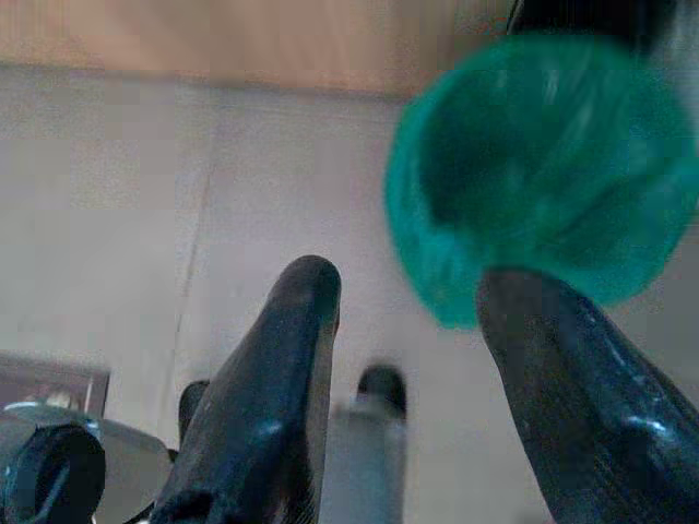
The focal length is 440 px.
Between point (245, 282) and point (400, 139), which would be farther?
point (245, 282)

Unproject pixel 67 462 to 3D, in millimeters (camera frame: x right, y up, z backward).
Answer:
(-183, -135, -283)

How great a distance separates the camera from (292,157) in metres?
0.675

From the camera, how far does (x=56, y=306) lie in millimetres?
696

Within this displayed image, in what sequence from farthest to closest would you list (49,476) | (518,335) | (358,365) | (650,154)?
(358,365) → (650,154) → (49,476) → (518,335)

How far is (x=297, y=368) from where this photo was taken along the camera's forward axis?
0.061 metres

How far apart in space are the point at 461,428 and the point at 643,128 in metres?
0.415

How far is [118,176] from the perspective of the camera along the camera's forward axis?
710 millimetres

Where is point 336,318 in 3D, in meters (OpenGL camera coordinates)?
(-0.003, -0.014, -0.095)

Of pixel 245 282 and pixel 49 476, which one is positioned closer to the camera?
pixel 49 476

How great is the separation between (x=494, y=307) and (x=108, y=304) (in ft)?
2.367

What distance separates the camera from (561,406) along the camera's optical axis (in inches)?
2.57

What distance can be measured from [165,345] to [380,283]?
0.338 metres

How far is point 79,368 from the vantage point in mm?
674

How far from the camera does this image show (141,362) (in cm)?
66.3

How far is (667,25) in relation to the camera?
398 millimetres

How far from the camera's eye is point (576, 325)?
0.222 feet

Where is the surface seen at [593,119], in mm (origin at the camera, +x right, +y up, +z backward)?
(216, 120, -389)

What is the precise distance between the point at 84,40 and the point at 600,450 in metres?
0.818

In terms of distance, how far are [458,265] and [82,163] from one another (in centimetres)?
65.6

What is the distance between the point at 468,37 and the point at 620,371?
19.69 inches

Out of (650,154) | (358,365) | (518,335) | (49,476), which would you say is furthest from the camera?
(358,365)

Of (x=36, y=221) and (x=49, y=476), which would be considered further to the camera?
(x=36, y=221)
